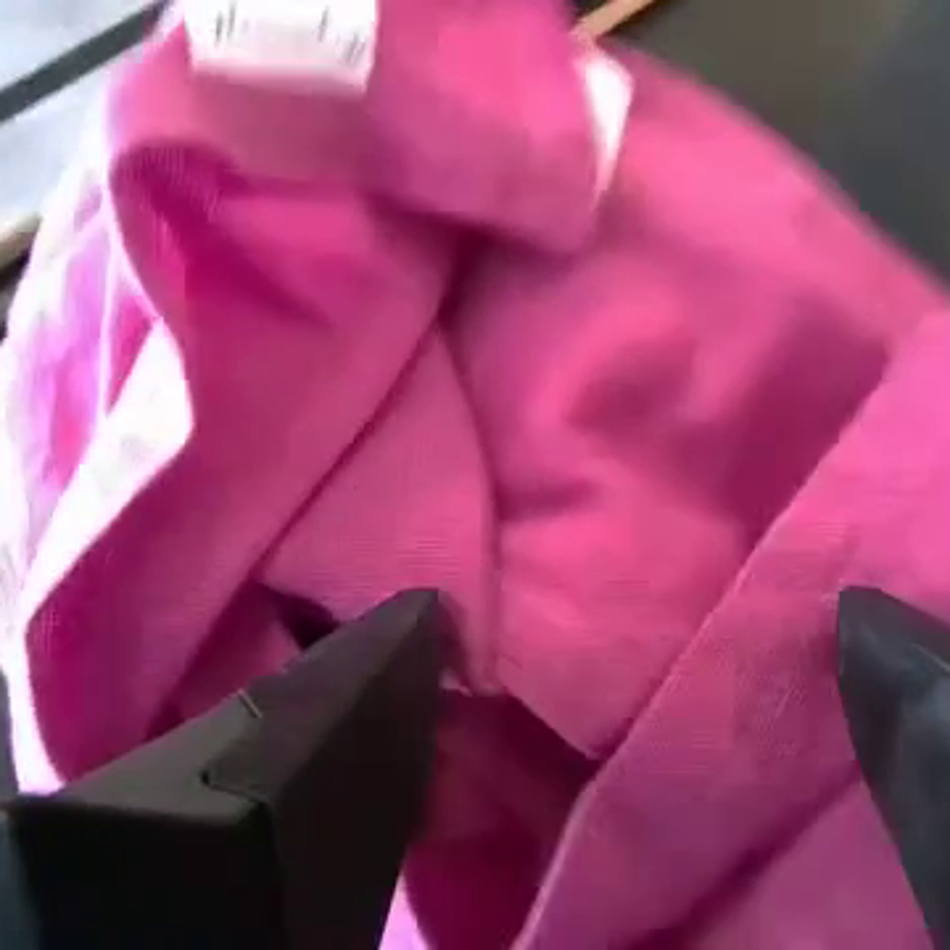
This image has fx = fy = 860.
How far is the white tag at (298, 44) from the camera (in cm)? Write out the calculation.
Physical span ≈ 2.0 cm
Opposite edges: (191, 44), (373, 44)
Span in the image = 373 - 191 = 182 px
Distance from the camera = focal length · physical span / span in the image = 860 · 2.0 / 182 = 9.5 cm
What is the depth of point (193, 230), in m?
0.099
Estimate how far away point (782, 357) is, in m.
0.115
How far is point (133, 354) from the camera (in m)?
0.100
